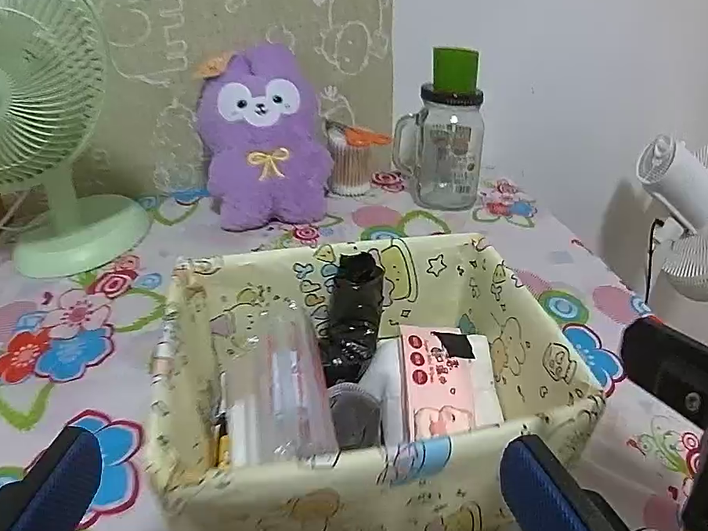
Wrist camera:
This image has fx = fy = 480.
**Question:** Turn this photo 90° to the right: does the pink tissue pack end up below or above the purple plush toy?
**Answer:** Below.

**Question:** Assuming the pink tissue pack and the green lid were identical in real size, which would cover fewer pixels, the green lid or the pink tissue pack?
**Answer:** The green lid.

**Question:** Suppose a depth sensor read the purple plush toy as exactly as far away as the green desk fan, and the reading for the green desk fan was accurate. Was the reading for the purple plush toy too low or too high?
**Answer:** Too low.

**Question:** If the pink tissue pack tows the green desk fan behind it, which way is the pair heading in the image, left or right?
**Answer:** Right.

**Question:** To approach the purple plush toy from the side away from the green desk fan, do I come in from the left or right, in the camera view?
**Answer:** Right.

